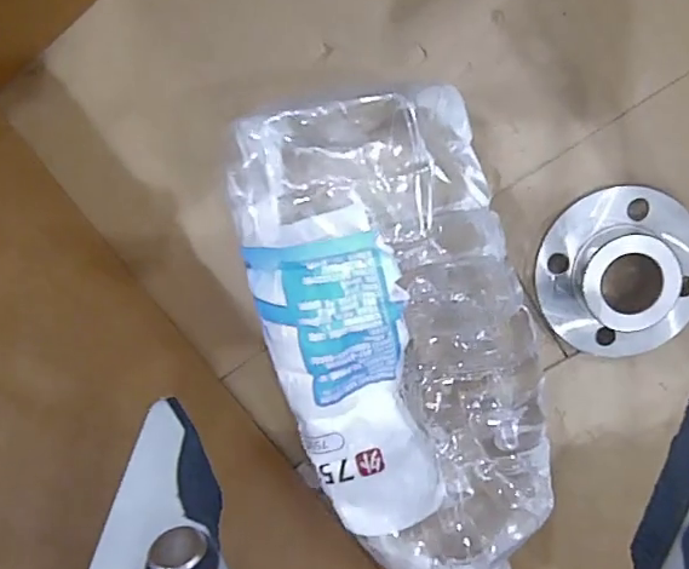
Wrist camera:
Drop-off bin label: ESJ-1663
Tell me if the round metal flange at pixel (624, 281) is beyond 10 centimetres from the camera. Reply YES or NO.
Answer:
YES
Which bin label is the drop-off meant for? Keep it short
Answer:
Bin ESJ-1663
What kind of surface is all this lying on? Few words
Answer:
Brown cardboard-like surface
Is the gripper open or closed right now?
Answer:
It's open, with the jaws spread wide apart.
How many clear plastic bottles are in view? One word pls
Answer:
One
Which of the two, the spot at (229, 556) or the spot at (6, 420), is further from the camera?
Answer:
The spot at (229, 556)
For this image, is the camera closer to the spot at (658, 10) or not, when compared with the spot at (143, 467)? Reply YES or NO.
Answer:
NO
